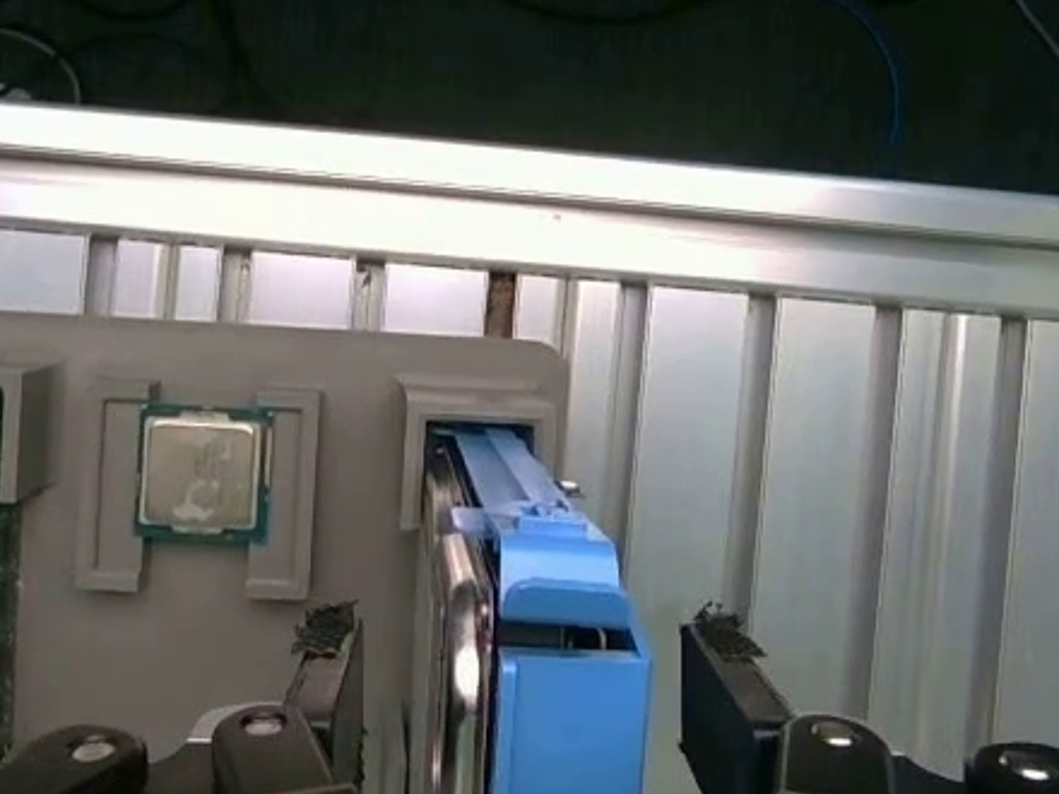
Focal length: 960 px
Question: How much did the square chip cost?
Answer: I can't tell what the chip cost from the photo.

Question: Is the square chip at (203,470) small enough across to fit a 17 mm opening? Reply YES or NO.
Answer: NO

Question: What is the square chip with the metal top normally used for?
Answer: Processing data in a computer

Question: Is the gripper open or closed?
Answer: The gripper is open, with its two fingers apart.

